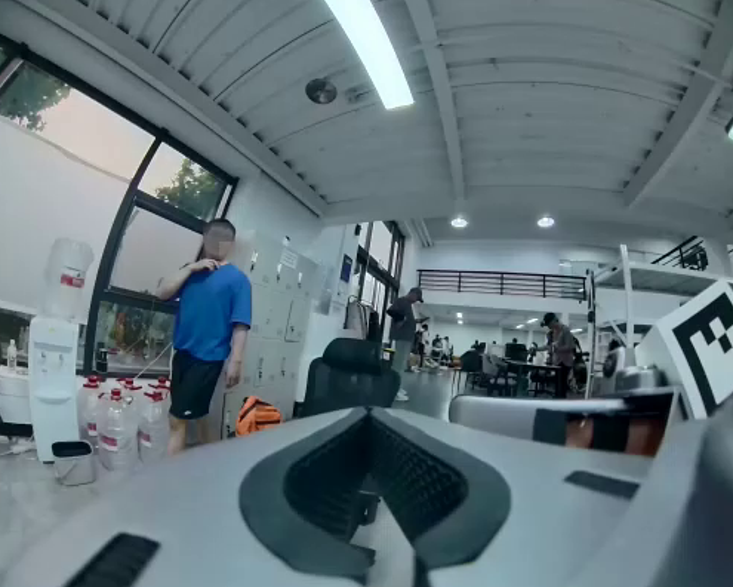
### I need the actual distance from point column 527, row 331 to the chair at column 348, row 375, not the on-screen one. Give it in cm. Leave out the unit.
546

### What is the depth value of the chair at column 348, row 375 (cm)? Leave out the unit.
115

### How far does the camera sit from the bag at column 256, row 412 (cm)? Leave out the unit.
79

### Determine the distance from the bag at column 256, row 412 to point column 274, row 156. Give it in cm. Leave out the unit.
251

